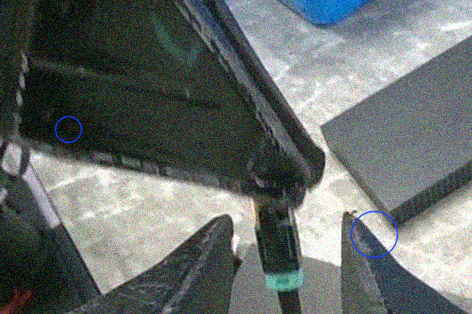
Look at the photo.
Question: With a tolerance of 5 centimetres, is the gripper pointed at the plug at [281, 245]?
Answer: yes

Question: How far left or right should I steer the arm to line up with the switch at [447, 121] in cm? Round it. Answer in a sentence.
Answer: The lateral move that lines the hand up with the switch at [447, 121] is 11 centimetres to the right.

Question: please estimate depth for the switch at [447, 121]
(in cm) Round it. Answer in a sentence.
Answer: The image puts the switch at [447, 121] at a depth of 42 centimetres.

